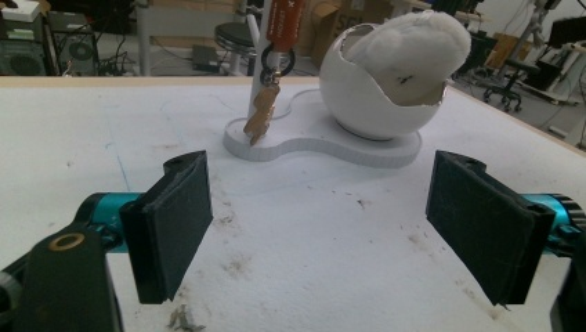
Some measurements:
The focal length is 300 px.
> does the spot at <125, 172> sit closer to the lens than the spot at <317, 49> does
yes
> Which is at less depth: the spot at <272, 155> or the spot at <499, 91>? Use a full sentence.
Comparing how far the spot at <272, 155> and the spot at <499, 91> are from the camera, the nearer is the spot at <272, 155>.
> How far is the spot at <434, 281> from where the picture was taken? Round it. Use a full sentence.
Looking through the camera, the spot at <434, 281> is about 21 cm away.
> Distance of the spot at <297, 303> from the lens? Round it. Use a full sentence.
From where the picture was taken, the spot at <297, 303> is about 17 cm away.
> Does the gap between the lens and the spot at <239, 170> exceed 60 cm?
no
